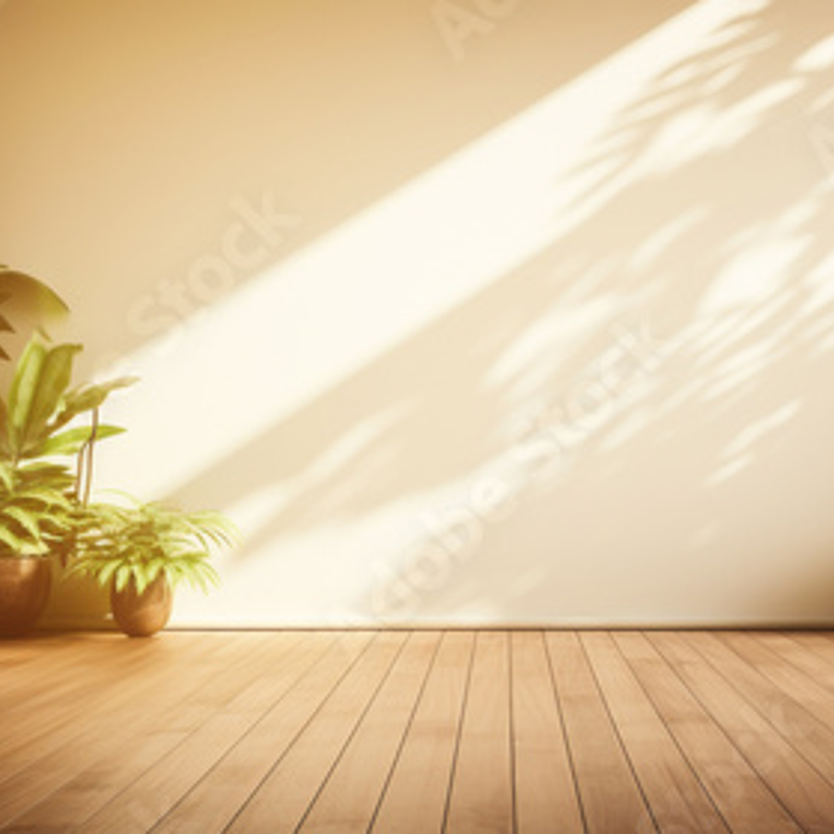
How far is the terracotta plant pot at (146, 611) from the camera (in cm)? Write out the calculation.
Edges: (111, 607), (173, 607)
Actual size ≈ 21.8 cm
Size in the image = 173 − 111 = 62 px
Focal length ≈ 960 px
Distance from the camera = focal length × actual size ÷ size in the image = 960 × 21.8 ÷ 62 = 337.5 cm
